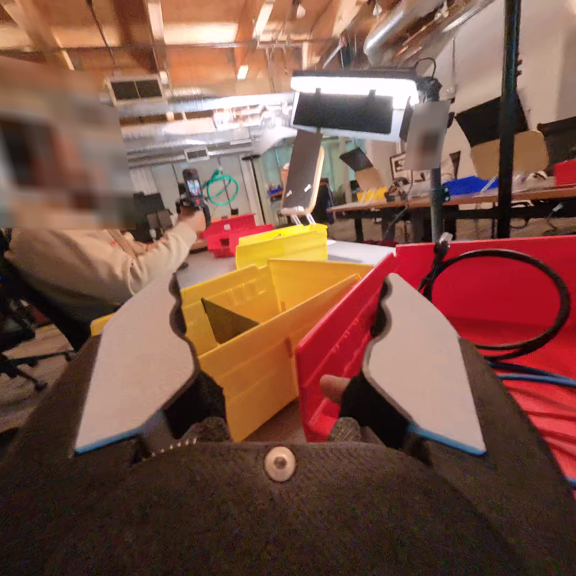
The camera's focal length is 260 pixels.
<question>Compare the depth of the spot at (375, 182) and the spot at (476, 188); which is closer to the camera?</question>
<answer>spot at (476, 188)</answer>
<question>Compare the depth of the spot at (472, 247) and the spot at (203, 38); which is closer to the camera?</question>
<answer>spot at (472, 247)</answer>
<question>Compare the depth of the spot at (138, 354) and the spot at (59, 454); which is closer to the camera?</question>
<answer>spot at (59, 454)</answer>
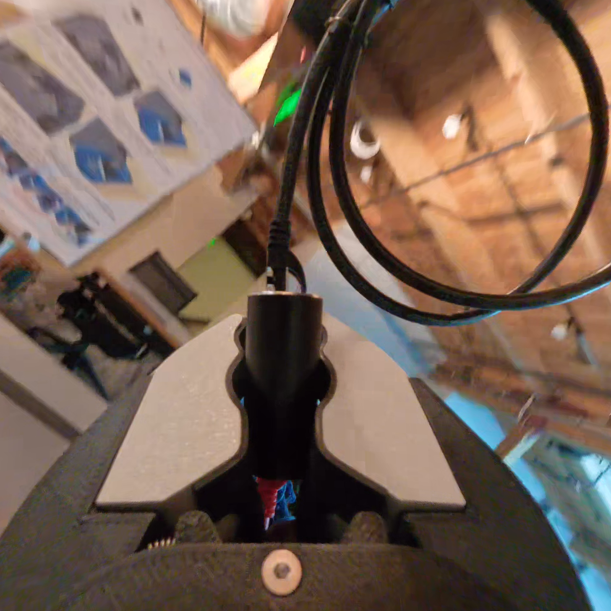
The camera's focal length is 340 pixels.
<question>Compare the depth of the spot at (415, 131) and the spot at (411, 207); which is closer to the camera?</question>
<answer>spot at (415, 131)</answer>
<question>Compare the depth of the spot at (601, 307) and the spot at (509, 492); which is closer to the camera?</question>
<answer>spot at (509, 492)</answer>
<question>Compare the depth of the spot at (151, 3) and the spot at (606, 354); which is closer to the camera?</question>
<answer>spot at (151, 3)</answer>
